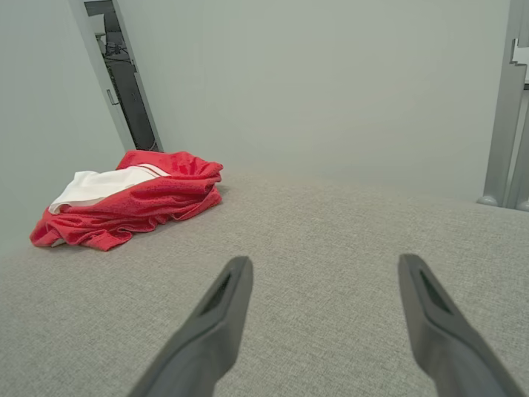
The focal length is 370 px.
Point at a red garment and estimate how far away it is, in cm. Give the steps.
Location: (161, 199)
Edges: (30, 235), (215, 162)
Apparent size = √((215 − 30)² + (235 − 162)²) = 199 px
Physical size ≈ 23.3 cm
Depth = focal length × physical size / apparent size = 370 × 23.3 / 199 = 43.3 cm
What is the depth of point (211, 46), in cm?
86.6
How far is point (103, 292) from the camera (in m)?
0.33
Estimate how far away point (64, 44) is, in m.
0.75
